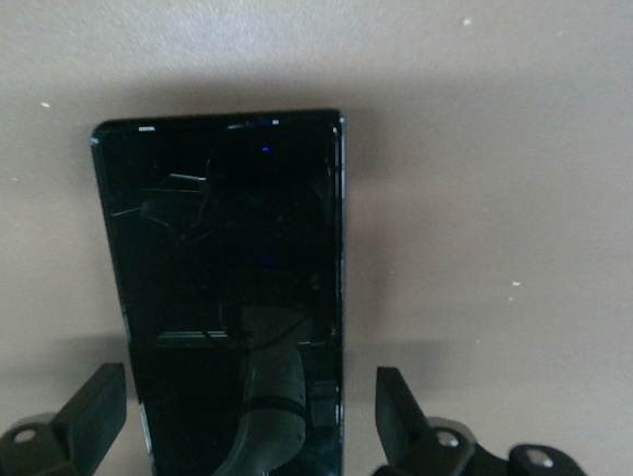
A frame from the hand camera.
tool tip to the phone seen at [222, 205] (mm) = 80
